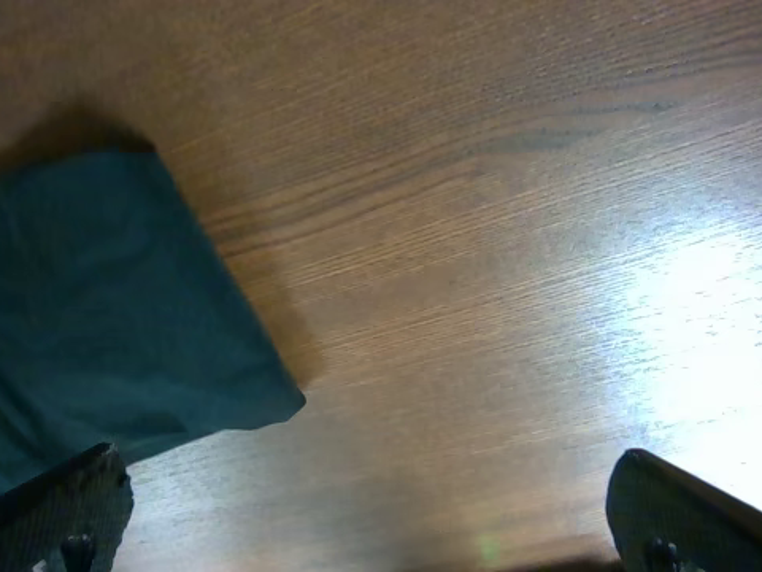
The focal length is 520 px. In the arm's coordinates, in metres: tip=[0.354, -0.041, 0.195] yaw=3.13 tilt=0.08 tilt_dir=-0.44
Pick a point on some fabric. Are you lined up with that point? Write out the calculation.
Fabric: pixel (64, 332)
Where the gripper would land: (396, 204)
Gap right in the picture ≈ -0.195 m
Gap up in the picture ≈ -0.075 m
Picture right, in the arm's axes = (cos(yaw), sin(yaw)) = (cos(3.13), sin(3.13)) = (-1.000, 0.012)
Picture up, in the arm's axes = (-sin(yaw), cos(yaw)) = (-0.012, -1.000)
Move = gap right × picture right + gap up × picture up = -0.195 × (-1.000, 0.012) + (-0.075) × (-0.012, -1.000) = (0.196, 0.073) m
New position = tip + move = (0.354, -0.041) + (0.196, 0.073) = (0.550, 0.032) m
Distance to move = √(0.196² + 0.073²) = 0.209 m
Lined up (within 0.02 m)? 0.209 ≥ 0.02, so no
